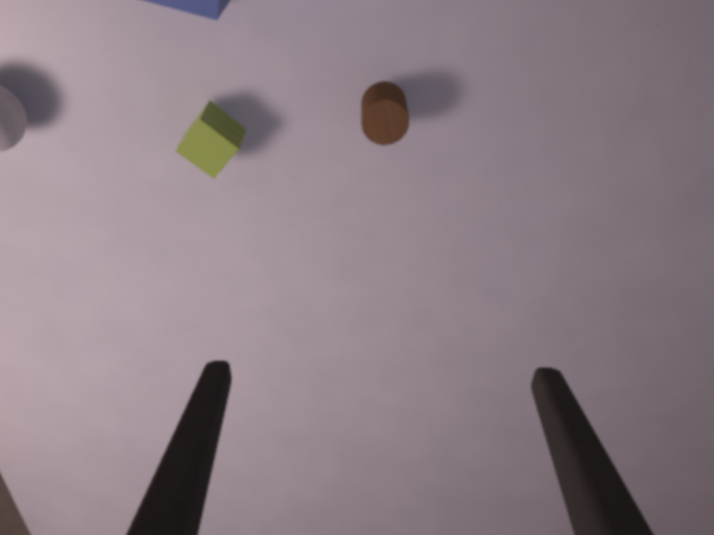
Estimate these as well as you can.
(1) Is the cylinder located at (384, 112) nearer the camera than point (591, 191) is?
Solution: yep
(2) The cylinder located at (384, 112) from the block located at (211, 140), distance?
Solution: 109mm
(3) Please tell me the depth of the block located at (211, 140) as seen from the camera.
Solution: 350mm
